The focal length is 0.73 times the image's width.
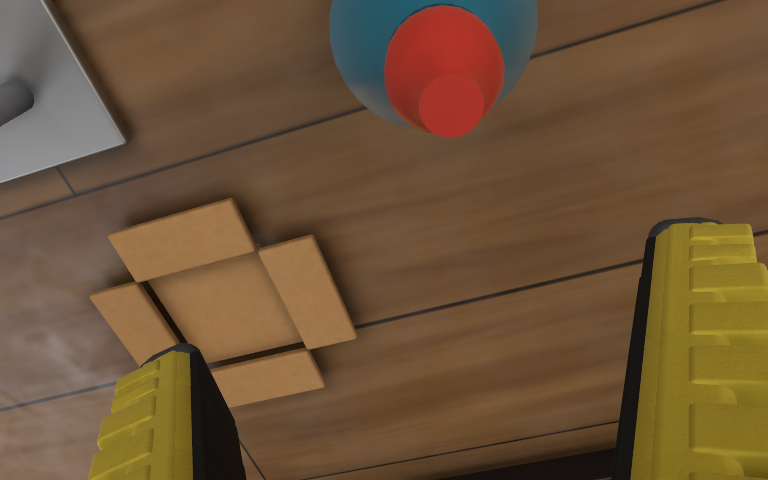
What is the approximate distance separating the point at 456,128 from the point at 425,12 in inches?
1.21

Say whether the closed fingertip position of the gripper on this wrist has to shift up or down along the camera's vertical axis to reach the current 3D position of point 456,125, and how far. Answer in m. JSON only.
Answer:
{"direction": "up", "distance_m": 0.045}

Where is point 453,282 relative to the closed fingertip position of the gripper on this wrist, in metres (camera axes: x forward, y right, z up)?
(0.215, 0.034, -0.003)

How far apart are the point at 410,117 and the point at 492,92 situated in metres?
0.018

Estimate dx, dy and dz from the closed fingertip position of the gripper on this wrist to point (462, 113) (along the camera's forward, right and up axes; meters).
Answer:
(-0.032, 0.005, 0.047)

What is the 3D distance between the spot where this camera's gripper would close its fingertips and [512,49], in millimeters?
79

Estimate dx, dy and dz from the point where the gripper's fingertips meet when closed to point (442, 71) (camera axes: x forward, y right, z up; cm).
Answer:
(-3.4, 0.2, 5.5)

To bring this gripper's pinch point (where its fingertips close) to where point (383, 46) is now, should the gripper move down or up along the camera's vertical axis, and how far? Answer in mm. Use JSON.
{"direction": "up", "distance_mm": 70}

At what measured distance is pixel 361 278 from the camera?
0.353 metres

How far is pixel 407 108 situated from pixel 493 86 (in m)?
0.018

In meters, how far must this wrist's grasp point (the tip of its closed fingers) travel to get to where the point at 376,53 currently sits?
0.071

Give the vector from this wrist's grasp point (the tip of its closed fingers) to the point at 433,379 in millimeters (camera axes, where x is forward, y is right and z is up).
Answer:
(258, 25, -75)

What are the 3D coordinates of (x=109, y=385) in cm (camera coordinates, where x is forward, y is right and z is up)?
(40.7, -19.8, -10.5)

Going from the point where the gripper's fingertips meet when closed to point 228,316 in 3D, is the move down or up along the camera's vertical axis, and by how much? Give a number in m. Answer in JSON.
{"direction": "down", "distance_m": 0.026}

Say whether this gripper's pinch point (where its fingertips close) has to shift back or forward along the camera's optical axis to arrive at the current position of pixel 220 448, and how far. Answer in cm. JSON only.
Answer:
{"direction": "back", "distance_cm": 2.4}

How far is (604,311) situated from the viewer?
1.188ft

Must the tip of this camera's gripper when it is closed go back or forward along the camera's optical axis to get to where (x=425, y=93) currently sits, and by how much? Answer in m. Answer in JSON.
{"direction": "back", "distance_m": 0.034}

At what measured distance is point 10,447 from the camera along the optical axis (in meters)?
0.445

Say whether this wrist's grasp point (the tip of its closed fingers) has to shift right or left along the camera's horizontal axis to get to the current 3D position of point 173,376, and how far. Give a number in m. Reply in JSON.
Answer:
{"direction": "left", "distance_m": 0.056}

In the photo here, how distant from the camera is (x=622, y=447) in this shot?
73 millimetres
